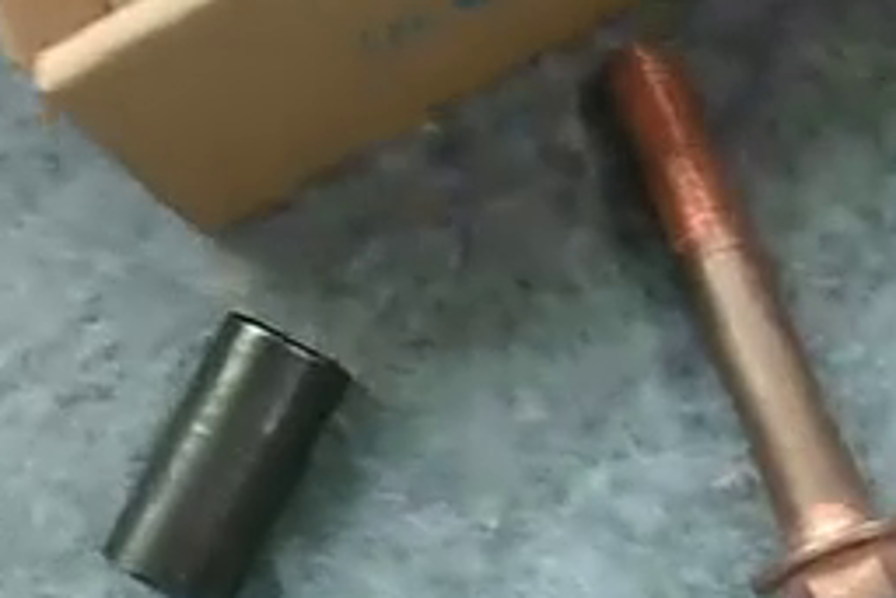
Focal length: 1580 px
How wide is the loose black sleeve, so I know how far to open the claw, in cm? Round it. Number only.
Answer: 2
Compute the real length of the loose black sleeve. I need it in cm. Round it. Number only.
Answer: 3
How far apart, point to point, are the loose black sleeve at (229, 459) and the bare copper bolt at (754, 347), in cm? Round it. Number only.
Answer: 6
